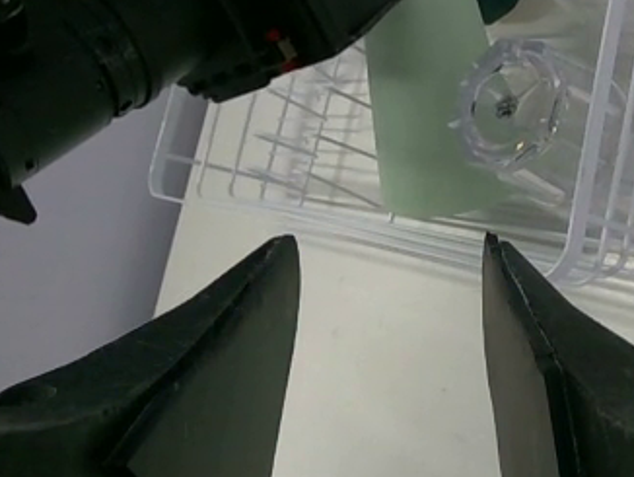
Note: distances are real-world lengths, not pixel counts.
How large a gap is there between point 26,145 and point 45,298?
55.3cm

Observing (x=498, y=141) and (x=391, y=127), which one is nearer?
(x=498, y=141)

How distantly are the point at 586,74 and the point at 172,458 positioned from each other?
0.989 feet

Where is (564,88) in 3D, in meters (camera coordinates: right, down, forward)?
(0.111, -0.067, 0.328)

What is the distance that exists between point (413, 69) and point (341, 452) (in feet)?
0.96

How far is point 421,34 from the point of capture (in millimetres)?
393

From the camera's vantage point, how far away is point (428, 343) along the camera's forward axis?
512mm

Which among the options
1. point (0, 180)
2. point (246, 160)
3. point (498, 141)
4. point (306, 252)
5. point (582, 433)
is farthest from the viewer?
point (246, 160)

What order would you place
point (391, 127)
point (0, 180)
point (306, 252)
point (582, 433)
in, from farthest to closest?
point (306, 252) > point (391, 127) > point (0, 180) > point (582, 433)

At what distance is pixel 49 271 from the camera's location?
0.80m

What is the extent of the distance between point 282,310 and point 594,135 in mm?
209

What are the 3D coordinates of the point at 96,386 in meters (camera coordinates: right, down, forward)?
(-0.022, 0.015, 0.083)

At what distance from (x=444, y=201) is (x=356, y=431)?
21.6cm

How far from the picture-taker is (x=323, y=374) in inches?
23.31

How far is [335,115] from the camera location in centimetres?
64.1

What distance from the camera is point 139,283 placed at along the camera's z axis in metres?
0.85

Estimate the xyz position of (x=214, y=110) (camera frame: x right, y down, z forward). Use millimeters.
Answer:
(-105, -135, 807)

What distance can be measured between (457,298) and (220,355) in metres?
0.41

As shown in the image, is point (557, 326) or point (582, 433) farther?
point (557, 326)

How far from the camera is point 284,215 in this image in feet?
2.20

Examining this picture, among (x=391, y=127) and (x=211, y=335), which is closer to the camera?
(x=211, y=335)

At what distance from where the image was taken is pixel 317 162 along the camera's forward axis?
647 mm

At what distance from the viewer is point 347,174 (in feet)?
2.02
